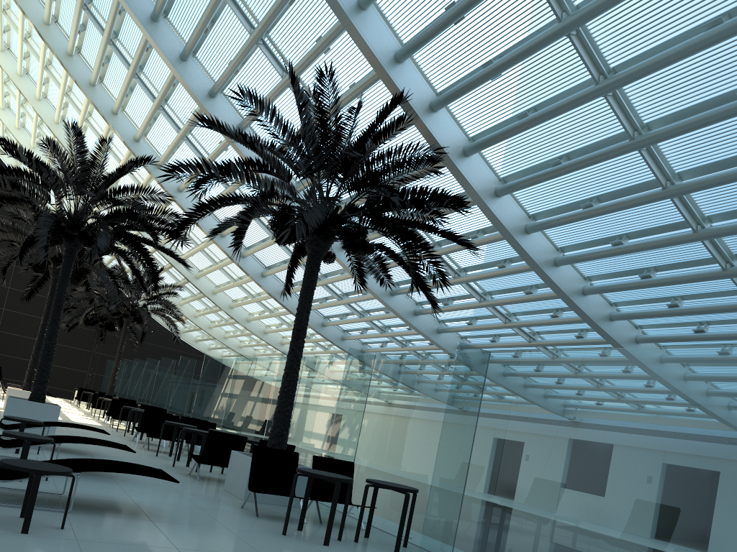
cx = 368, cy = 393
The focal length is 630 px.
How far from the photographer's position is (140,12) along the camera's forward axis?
46.0ft

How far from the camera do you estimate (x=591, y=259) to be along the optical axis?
11.6 meters

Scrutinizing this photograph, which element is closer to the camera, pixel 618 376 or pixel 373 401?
pixel 618 376

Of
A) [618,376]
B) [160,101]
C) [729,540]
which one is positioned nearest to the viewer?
[729,540]

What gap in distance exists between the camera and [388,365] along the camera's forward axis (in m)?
9.93

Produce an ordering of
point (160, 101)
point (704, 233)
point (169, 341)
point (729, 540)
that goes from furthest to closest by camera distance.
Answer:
point (169, 341), point (160, 101), point (704, 233), point (729, 540)

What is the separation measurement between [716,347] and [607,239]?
264 inches

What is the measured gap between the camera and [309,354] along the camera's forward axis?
29658mm

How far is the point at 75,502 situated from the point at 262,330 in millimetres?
22207

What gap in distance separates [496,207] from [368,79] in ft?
10.5

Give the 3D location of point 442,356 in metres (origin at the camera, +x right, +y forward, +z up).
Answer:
(1.04, 8.72, 0.51)

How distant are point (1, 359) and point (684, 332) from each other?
34.1 m

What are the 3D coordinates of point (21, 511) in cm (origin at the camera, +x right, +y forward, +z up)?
(-305, 552, -105)

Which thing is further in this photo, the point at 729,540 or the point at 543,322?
the point at 543,322

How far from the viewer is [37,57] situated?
21.1 meters

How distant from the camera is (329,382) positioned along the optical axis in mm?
11579

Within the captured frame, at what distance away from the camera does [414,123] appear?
10.8 metres

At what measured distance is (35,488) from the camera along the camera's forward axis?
503cm

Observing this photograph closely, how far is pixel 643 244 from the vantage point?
1054 centimetres

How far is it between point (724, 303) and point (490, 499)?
6721 millimetres

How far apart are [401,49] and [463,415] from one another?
632 cm

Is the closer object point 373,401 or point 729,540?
point 729,540

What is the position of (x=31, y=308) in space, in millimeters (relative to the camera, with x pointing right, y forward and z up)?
(-18804, 34992, 4686)
